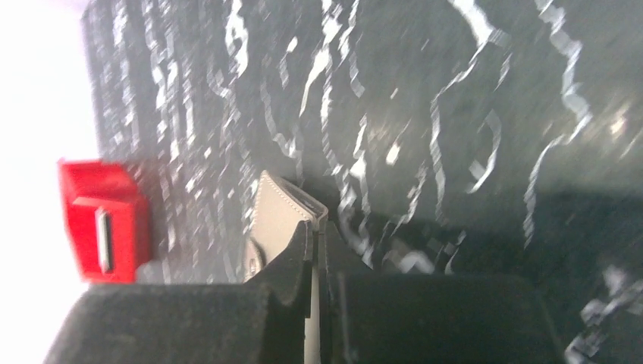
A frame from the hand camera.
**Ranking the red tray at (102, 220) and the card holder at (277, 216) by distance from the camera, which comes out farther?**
The red tray.

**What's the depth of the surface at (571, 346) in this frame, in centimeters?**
10.3 cm.

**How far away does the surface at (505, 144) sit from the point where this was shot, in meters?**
0.111 m.

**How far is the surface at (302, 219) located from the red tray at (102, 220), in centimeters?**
35.7 cm.

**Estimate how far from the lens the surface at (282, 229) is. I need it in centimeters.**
18.4 cm.

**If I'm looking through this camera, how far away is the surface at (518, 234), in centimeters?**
11.1 cm.

